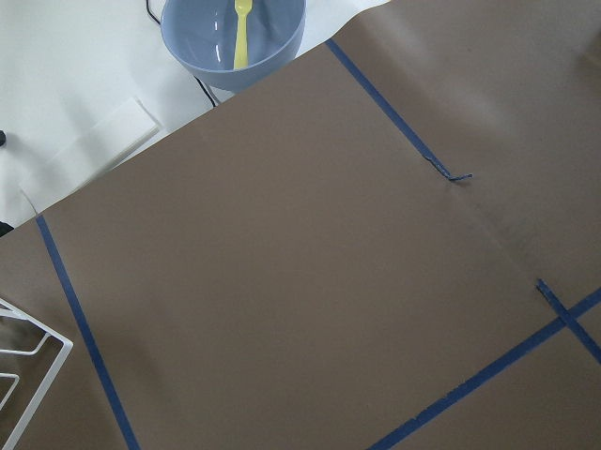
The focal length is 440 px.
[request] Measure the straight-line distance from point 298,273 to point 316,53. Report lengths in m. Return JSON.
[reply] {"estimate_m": 0.266}
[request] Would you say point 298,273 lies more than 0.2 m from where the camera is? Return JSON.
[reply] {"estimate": true}
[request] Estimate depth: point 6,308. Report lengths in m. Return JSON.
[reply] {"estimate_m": 0.462}
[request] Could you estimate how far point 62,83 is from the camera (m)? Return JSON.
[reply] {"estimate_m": 0.676}
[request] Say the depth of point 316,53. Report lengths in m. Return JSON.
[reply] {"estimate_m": 0.519}
